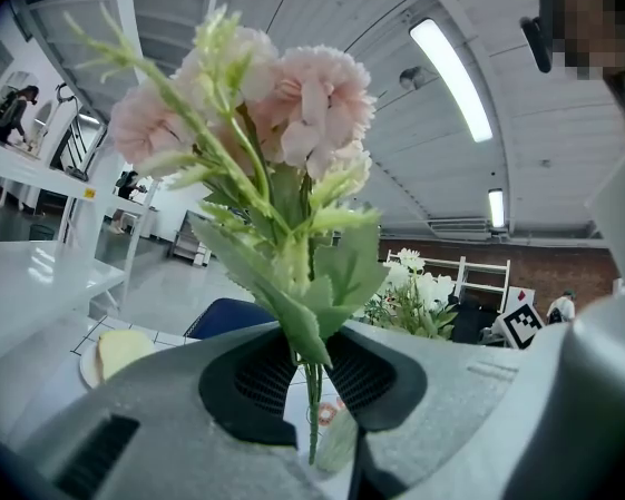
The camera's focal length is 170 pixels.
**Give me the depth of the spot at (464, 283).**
Estimated at 305.3 cm.

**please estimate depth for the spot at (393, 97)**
125.9 cm, roughly.

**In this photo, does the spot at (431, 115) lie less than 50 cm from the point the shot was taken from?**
no

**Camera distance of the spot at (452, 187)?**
About 226.6 cm.

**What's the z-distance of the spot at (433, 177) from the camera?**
Close to 226.1 cm.

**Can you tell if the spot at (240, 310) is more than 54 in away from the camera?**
no

